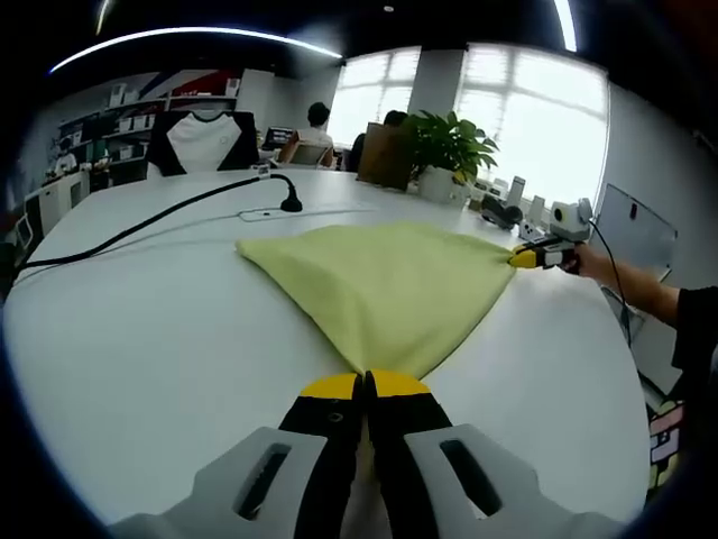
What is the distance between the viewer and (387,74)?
8.626 ft

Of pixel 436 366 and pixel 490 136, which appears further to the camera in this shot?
pixel 490 136

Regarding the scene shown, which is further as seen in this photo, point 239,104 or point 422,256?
point 239,104

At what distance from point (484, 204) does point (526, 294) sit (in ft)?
1.768

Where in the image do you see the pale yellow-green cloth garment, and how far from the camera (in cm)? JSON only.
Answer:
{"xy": [387, 286], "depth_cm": 20.2}

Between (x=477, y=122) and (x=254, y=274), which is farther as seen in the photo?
(x=477, y=122)

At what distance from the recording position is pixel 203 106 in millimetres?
2844

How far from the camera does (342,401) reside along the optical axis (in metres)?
0.081

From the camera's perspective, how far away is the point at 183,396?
0.255 feet

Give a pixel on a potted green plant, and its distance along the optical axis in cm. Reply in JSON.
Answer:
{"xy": [449, 152], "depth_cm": 75.0}

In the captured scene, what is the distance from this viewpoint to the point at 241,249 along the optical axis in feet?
0.711

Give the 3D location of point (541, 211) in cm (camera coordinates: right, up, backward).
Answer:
(80.1, 25.0, -84.6)

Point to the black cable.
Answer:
[168,208]

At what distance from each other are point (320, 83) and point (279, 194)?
4.761m

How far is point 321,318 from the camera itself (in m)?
0.151

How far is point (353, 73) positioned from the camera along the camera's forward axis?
3.049 metres

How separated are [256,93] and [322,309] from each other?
17.619ft

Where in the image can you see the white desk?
(135,337)

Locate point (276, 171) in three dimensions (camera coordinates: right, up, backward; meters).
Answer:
(-0.346, 0.363, -0.806)

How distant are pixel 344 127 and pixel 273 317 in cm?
404.3

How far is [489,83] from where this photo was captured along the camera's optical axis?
1749mm
